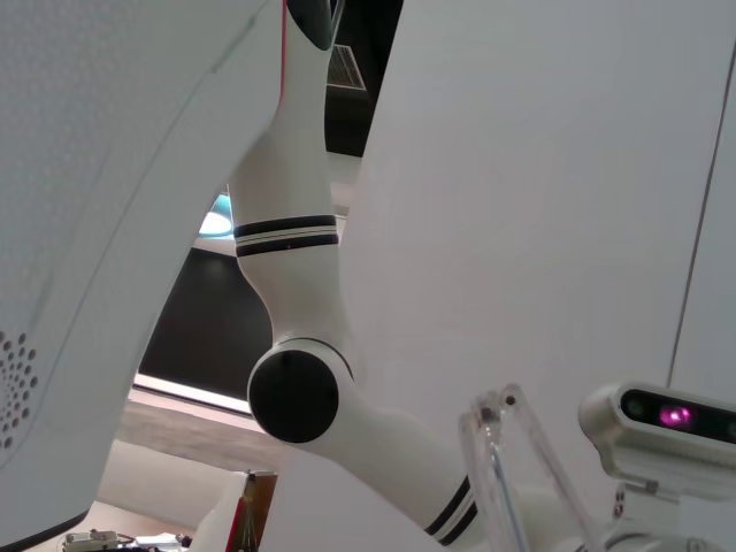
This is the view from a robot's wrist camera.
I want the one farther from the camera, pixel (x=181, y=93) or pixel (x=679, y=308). Pixel (x=679, y=308), I'd say.
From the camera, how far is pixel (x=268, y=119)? Maybe 430 mm.
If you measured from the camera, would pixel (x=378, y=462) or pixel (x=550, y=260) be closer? Pixel (x=378, y=462) is nearer.
